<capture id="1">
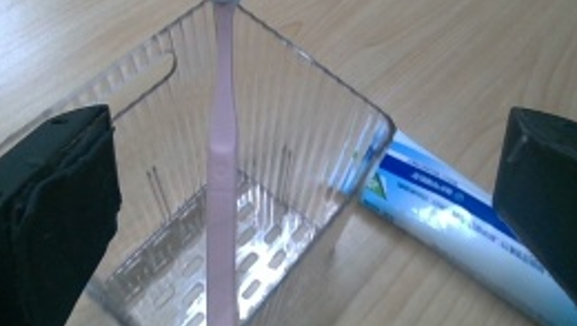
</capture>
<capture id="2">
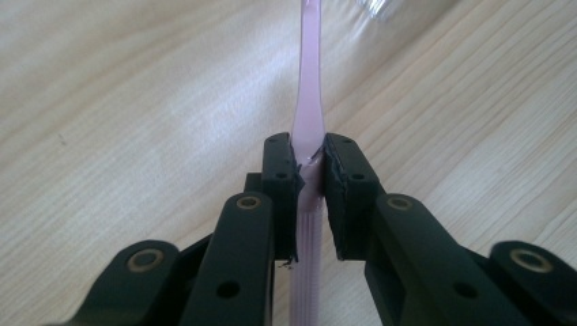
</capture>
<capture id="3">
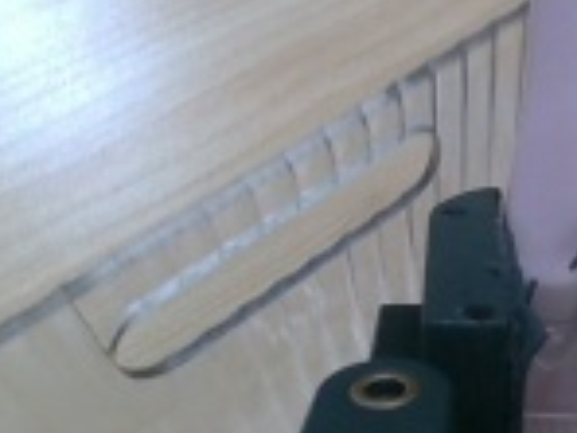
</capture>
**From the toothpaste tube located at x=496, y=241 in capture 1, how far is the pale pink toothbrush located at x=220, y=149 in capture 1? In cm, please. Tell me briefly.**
I'd say 14.5 cm.

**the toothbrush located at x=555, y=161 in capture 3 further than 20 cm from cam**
No.

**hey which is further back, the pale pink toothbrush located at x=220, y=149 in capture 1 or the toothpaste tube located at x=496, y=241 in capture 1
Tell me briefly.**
It would be the toothpaste tube.

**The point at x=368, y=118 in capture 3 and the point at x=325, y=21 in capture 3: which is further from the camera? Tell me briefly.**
It's the point at x=325, y=21 in capture 3.

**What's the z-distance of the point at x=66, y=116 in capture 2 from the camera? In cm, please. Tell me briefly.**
Maybe 15.8 cm.

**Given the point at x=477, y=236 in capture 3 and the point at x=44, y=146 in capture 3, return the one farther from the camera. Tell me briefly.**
I think the point at x=44, y=146 in capture 3.

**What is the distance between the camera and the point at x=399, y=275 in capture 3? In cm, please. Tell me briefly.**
It's 13.4 cm away.

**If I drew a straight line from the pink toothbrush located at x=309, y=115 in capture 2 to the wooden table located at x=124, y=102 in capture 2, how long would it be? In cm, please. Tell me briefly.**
roughly 11.5 cm

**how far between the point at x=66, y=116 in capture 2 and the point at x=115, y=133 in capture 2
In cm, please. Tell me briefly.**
Roughly 2.7 cm in a straight line.

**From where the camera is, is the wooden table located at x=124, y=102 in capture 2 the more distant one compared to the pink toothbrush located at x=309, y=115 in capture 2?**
Yes.

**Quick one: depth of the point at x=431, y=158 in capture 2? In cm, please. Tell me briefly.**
Around 17.8 cm.

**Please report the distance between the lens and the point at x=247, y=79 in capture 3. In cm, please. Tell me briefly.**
It's about 29.0 cm away.

